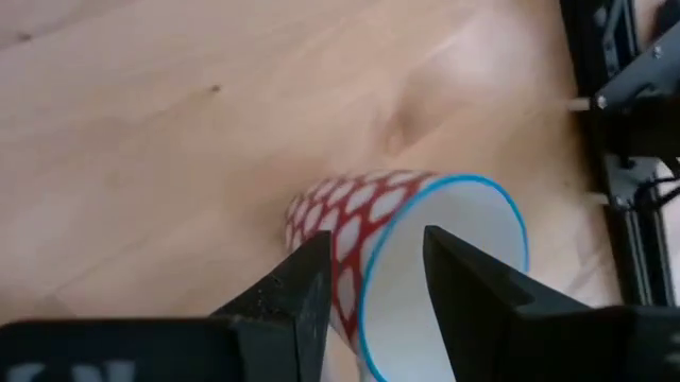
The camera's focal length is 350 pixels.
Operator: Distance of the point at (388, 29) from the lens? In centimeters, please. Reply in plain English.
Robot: From the viewpoint of this photo, the point at (388, 29) is 21.0 cm away.
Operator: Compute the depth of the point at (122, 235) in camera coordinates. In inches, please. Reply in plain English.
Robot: In this image, the depth of the point at (122, 235) is roughly 6.3 in.
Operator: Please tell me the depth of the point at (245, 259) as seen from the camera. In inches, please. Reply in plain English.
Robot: The point at (245, 259) appears at a camera distance of 7.4 in.
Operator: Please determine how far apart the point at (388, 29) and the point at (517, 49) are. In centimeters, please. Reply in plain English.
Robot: Taking depth into account, the point at (388, 29) and the point at (517, 49) are 12.0 cm apart.
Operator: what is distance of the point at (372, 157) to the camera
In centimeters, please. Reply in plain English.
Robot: In this image, the depth of the point at (372, 157) is roughly 21.5 cm.
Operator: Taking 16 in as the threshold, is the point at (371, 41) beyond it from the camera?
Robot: nope
